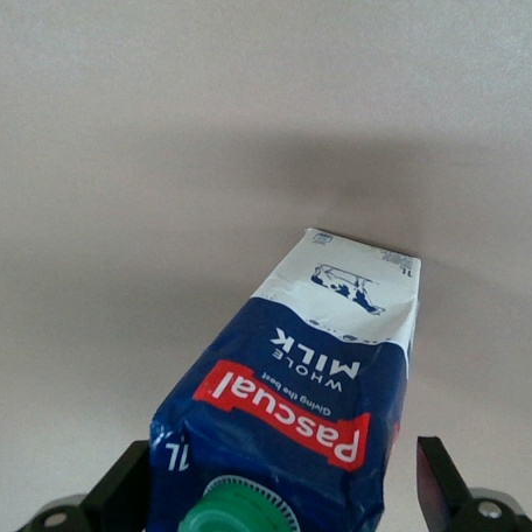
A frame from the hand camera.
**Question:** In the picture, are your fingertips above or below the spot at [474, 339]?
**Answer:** Below

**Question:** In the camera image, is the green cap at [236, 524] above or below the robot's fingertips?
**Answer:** Below

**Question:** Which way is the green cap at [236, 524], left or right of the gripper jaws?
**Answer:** Left

